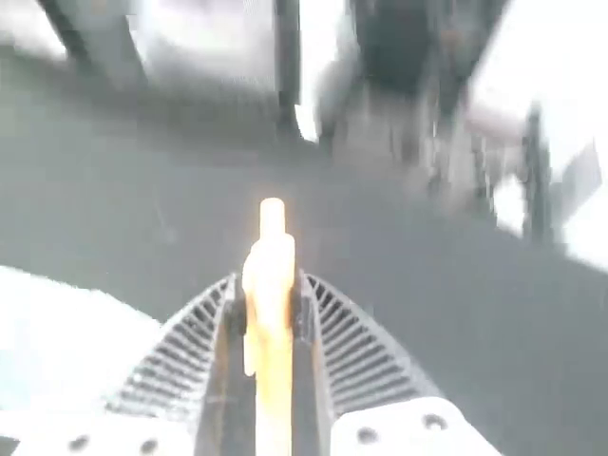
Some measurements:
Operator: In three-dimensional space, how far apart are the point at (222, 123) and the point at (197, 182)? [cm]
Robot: About 11.3 centimetres apart.
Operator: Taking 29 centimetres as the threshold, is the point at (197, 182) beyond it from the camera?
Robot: yes
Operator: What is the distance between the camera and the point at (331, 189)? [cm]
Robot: Around 50.2 centimetres.
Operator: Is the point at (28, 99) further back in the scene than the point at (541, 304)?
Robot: yes
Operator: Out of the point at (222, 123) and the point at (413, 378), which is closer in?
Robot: Going with the point at (413, 378).
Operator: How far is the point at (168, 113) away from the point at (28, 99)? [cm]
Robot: Around 17.9 centimetres.
